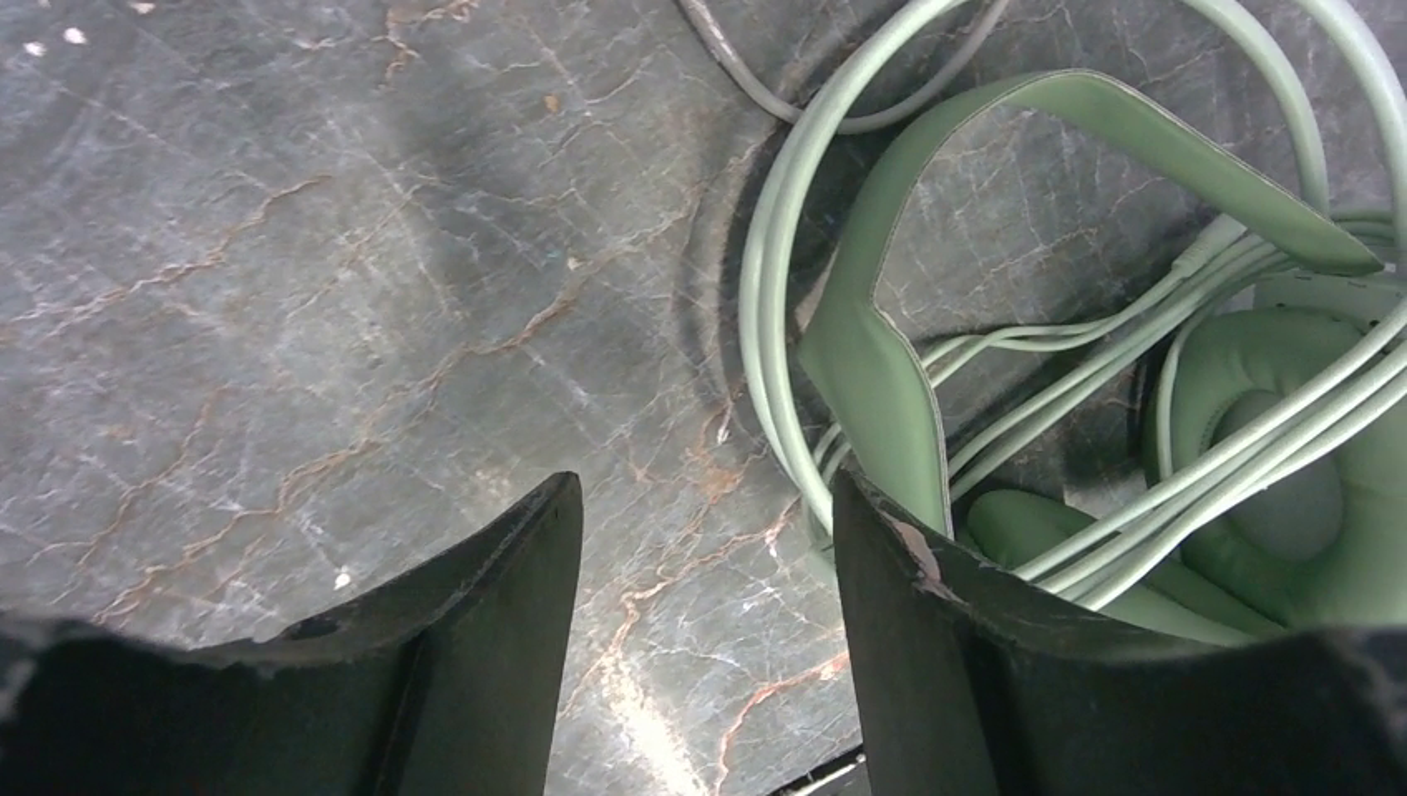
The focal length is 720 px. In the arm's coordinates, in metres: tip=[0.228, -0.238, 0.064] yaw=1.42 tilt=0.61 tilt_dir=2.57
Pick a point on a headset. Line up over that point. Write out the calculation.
Headset: pixel (1253, 551)
Spot straight below the gripper: (653, 405)
Gap right in the picture ≈ 0.172 m
Gap up in the picture ≈ -0.049 m
Picture right, in the arm's axes = (cos(yaw), sin(yaw)) = (cos(1.42), sin(1.42)) = (0.150, 0.989)
Picture up, in the arm's axes = (-sin(yaw), cos(yaw)) = (-0.989, 0.150)
Move = gap right × picture right + gap up × picture up = 0.172 × (0.150, 0.989) + (-0.049) × (-0.989, 0.150) = (0.074, 0.163) m
New position = tip + move = (0.228, -0.238) + (0.074, 0.163) = (0.302, -0.075) m
Distance to move = √(0.074² + 0.163²) = 0.179 m
Lined up before moving (within 0.02 m)? 0.179 ≥ 0.02, so no
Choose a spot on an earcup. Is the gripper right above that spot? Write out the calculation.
Earcup: pixel (1301, 551)
Spot straight below the gripper: (653, 405)
Gap right in the picture ≈ 0.169 m
Gap up in the picture ≈ -0.040 m
Picture right, in the arm's axes = (cos(yaw), sin(yaw)) = (cos(1.42), sin(1.42)) = (0.150, 0.989)
Picture up, in the arm's axes = (-sin(yaw), cos(yaw)) = (-0.989, 0.150)
Move = gap right × picture right + gap up × picture up = 0.169 × (0.150, 0.989) + (-0.040) × (-0.989, 0.150) = (0.065, 0.161) m
New position = tip + move = (0.228, -0.238) + (0.065, 0.161) = (0.293, -0.077) m
Distance to move = √(0.065² + 0.161²) = 0.174 m
Lined up (within 0.02 m)? 0.174 ≥ 0.02, so no
